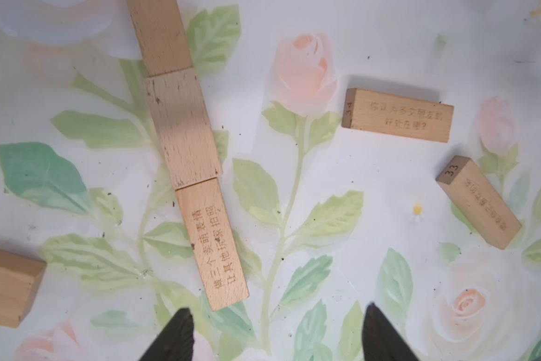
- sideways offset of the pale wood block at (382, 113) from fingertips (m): right by 0.066
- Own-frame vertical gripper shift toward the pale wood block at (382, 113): up
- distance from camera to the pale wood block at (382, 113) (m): 0.203
